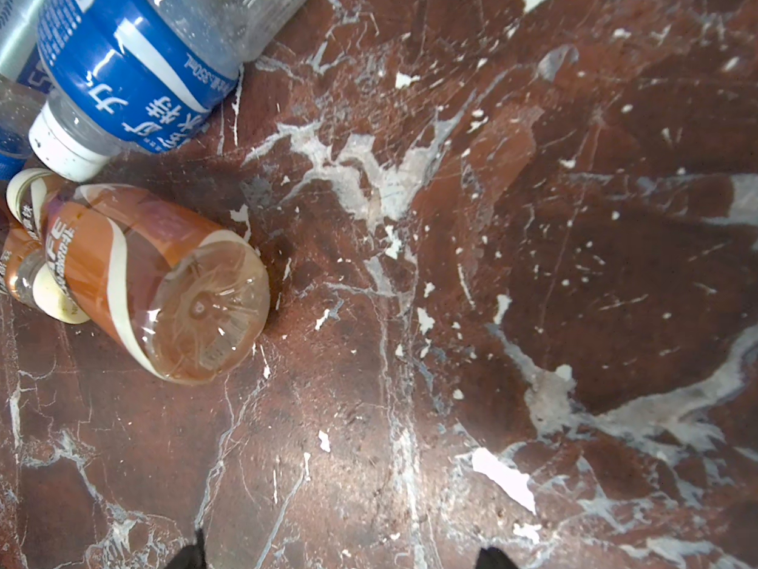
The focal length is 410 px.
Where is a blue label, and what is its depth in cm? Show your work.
Pixel: (121, 63)
Edge pixels: (77, 104), (161, 19)
Apparent size = √((161 - 77)² + (104 - 19)²) = 120 px
Actual size ≈ 4.5 cm
Distance = focal length × actual size / apparent size = 410 × 4.5 / 120 = 15.4 cm
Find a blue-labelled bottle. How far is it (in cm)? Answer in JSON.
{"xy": [150, 33], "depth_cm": 14.2}
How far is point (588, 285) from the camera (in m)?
0.137
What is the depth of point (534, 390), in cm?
14.5
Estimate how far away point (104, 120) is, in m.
0.160
